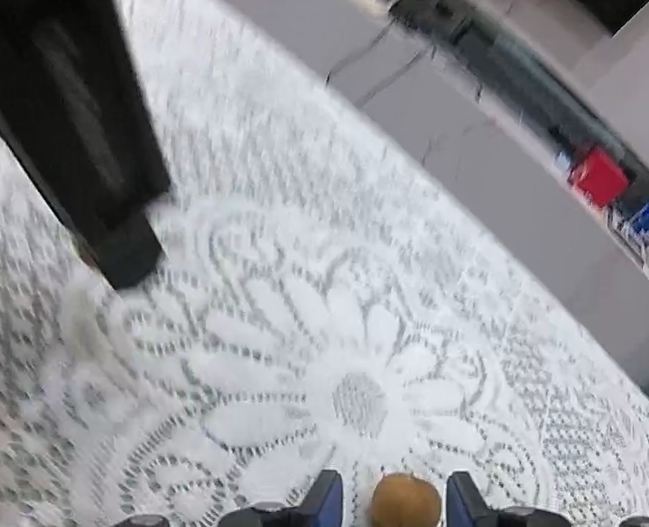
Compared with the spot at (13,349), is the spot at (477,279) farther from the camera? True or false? true
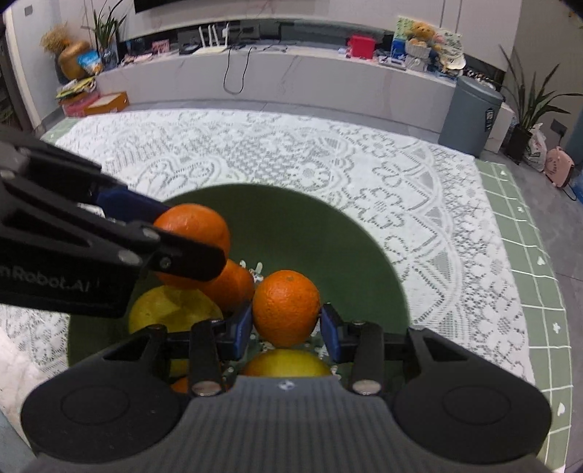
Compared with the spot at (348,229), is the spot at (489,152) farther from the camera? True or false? true
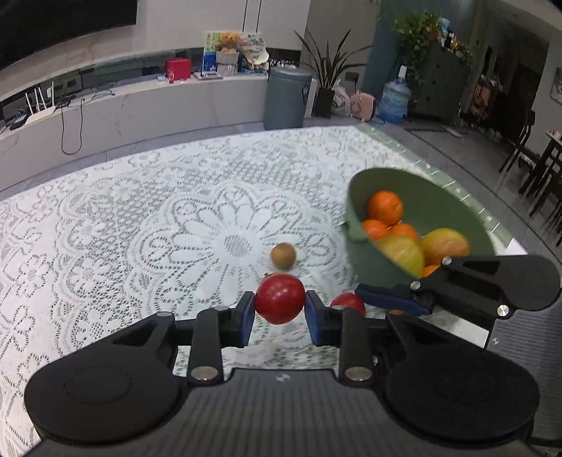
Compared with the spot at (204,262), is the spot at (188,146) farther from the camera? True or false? true
